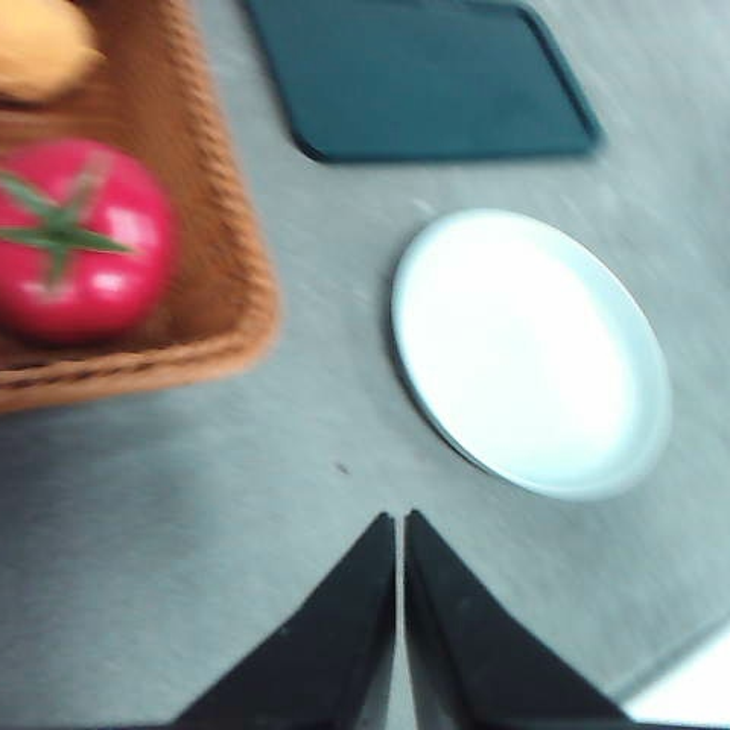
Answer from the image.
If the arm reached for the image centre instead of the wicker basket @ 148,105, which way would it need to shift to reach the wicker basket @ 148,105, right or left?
Left
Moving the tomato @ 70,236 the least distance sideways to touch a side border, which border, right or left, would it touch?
Left
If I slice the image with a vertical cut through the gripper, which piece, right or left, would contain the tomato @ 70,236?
Left
